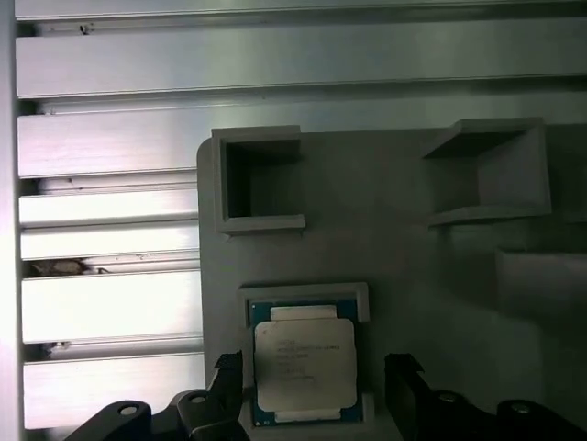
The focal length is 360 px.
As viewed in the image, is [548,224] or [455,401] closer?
[455,401]

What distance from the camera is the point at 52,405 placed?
171mm

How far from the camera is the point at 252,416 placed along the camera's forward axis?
15.5 cm

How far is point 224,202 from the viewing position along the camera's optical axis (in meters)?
0.132

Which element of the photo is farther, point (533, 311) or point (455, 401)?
point (533, 311)

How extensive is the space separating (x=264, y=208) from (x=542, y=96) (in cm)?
15.3

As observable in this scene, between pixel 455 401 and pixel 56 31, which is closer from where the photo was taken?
pixel 455 401

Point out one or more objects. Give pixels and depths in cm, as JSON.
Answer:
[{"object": "grey fixture plate", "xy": [412, 239], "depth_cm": 17.2}]

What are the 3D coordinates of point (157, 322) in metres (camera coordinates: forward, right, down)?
(0.174, -0.066, 0.047)

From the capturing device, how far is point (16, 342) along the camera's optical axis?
6.76 inches

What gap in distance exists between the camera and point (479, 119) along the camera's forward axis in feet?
0.454

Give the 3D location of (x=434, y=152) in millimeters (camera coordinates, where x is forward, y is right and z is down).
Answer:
(165, 64, -33)

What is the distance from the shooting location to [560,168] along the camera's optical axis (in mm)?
177

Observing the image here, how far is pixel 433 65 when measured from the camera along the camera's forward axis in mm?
183

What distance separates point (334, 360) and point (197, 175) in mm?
105

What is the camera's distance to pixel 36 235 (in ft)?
0.574

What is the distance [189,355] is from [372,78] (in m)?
0.163

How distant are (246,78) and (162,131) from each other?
4.9 cm
